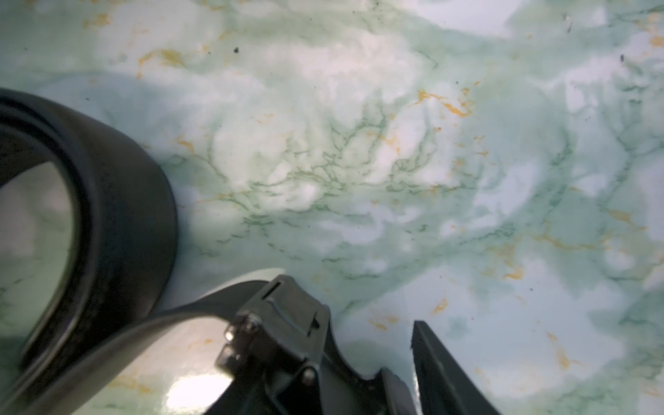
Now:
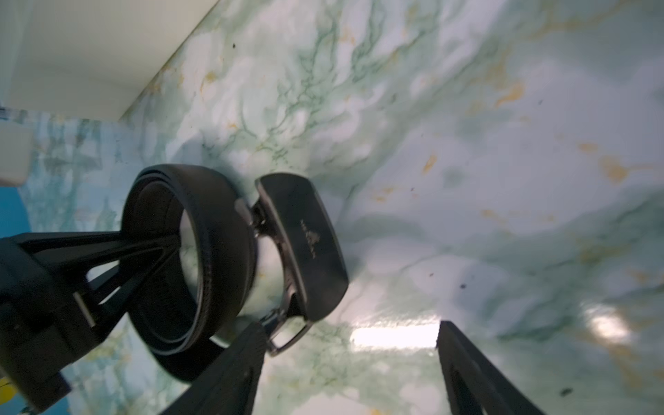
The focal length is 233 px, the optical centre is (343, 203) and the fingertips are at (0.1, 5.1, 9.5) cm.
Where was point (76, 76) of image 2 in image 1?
out of view
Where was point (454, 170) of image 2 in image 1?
[460, 321]
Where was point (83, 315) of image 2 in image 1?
out of view
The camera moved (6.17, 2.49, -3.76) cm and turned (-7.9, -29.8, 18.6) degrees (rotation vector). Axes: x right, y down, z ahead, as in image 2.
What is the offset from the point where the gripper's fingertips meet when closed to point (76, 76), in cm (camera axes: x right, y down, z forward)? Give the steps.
In image 1: out of view, so can't triangulate
Depth ≈ 18.2 cm
Right of the camera ≈ -21.0 cm
Down from the camera ≈ -9.2 cm
Offset = (right, down, depth) − fingertips = (-21.0, -9.2, 18.2) − (0.1, 5.1, 9.5) = (-21.1, -14.3, 8.7) cm
Is that point where the fingertips would close? no
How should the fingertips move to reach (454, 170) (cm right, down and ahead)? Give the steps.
In image 1: (460, 321)
Lens distortion: small
Corrected for the turn = (460, 321) rotated by (7.9, 29.8, -18.6) degrees = (731, 251)
Disparity in x = 731 − 454 = 277 px
Pixels from centre = 731 − 343 = 388 px
Depth = (focal length × move right − pixels from centre × move ahead) / disparity = (233 × 6.17 − 388 × (-3.76)) / 277 = (1437.61 − (-1458.88)) / 277 = 2896.49 / 277 = 10.5 cm
Right of the camera = (x − centre x) × depth / focal length = (454 − 343) × 10.5 / 233 = 5.0 cm
Down from the camera = (y − centre y) × depth / focal length = (170 − 203) × 10.5 / 233 = -1.5 cm
Offset = (right, down, depth) − fingertips = (5.0, -1.5, 10.5) − (0.1, 5.1, 9.5) = (4.9, -6.6, 1.0) cm
Is that point where the fingertips would close? no
